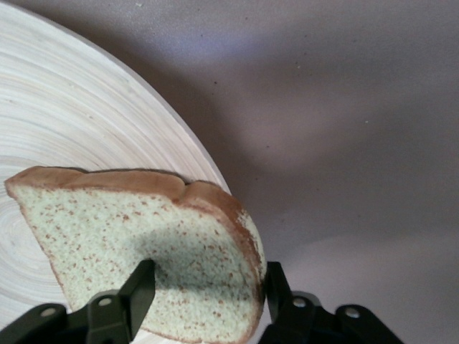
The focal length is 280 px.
The round pale plate @ [77, 109]: nearer than 0.092 metres to the end effector's fingertips? Write 1 for yes and 0 for no.
0
What does the arm have to do, in the gripper's frame, to bring its fingertips to the bread @ [99, 222], in meters?
Head 0.057 metres to the left, 0.037 metres up and 0.018 metres back.
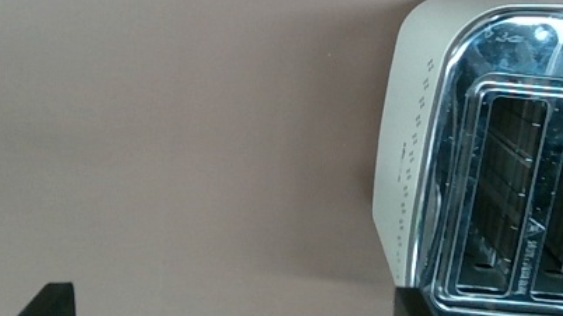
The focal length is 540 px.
The toaster @ [531, 112]: nearer than 0.5 metres to the end effector's fingertips? Write 1 for yes and 0 for no.
1
